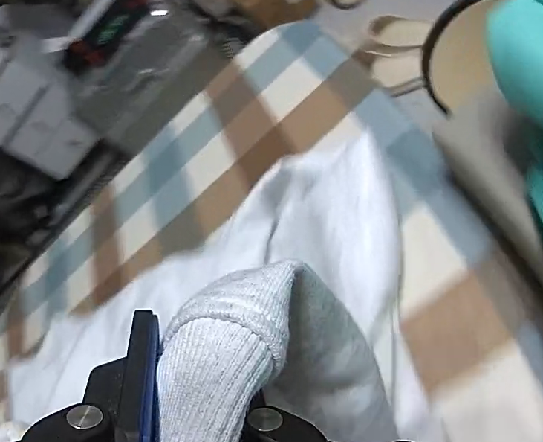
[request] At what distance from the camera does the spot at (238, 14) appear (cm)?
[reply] 135.3 cm
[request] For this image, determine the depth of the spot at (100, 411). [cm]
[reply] 7.9 cm
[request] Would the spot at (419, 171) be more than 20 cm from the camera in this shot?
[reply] yes
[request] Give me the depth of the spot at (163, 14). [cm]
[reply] 113.2 cm
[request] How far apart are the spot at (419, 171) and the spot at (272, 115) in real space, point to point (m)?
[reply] 0.196 m
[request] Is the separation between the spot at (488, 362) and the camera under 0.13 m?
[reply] no
